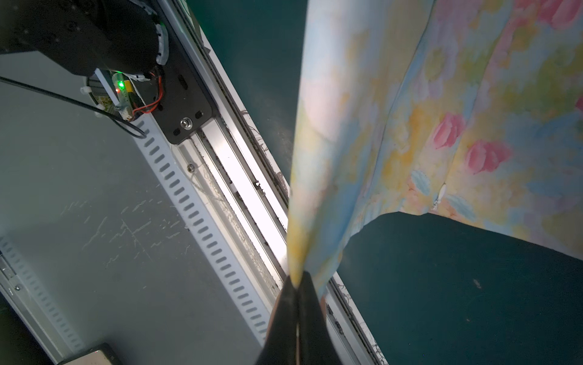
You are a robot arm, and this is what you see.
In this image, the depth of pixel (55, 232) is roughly 324 millimeters.
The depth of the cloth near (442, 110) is 176 millimeters.
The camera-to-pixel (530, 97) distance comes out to 161 millimeters.
